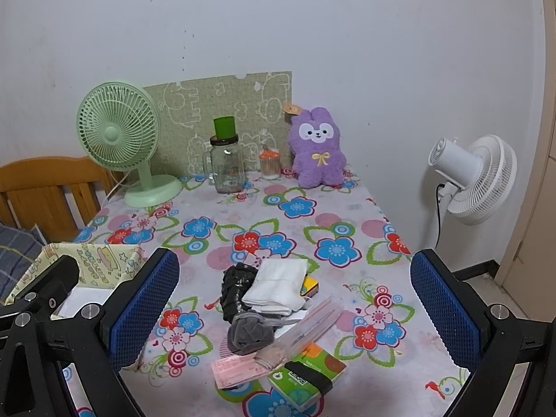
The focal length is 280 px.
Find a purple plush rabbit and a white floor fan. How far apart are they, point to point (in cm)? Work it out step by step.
Purple plush rabbit: pixel (320, 162), depth ≈ 69.2 cm
White floor fan: pixel (479, 174), depth ≈ 68.6 cm
Gap in the image plane ≈ 47.4 cm
Depth gap = 69.2 - 68.6 = 0.6 cm
Distance = √(gap in the image plane² + depth gap²) = √(47.4² + 0.6²) = 47.4 cm
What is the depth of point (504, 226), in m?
1.059
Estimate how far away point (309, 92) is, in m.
0.765
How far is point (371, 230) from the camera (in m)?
0.518
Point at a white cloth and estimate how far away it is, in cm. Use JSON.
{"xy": [274, 289], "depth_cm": 32.8}
